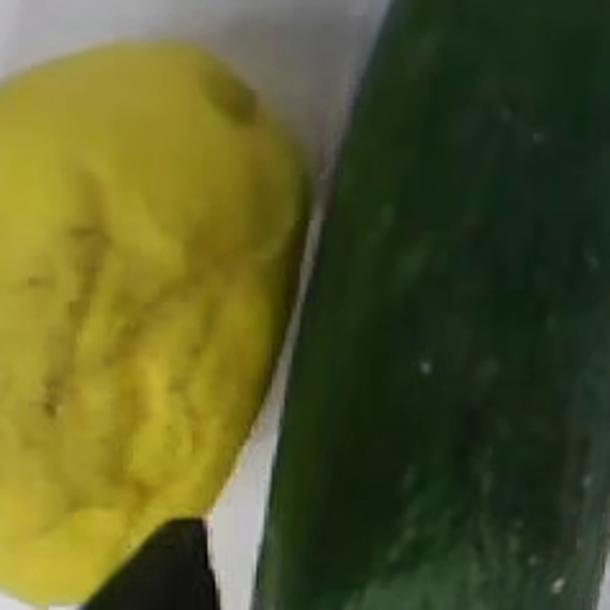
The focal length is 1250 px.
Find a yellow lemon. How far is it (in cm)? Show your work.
Position in the image: (96, 296)
Opposite edges: (10, 590), (166, 43)
Apparent size = √((166 - 10)² + (590 - 43)²) = 569 px
Physical size ≈ 7.0 cm
Depth = focal length × physical size / apparent size = 1250 × 7.0 / 569 = 15.4 cm
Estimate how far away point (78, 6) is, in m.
0.17
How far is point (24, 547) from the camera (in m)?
0.15
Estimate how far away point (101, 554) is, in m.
0.15
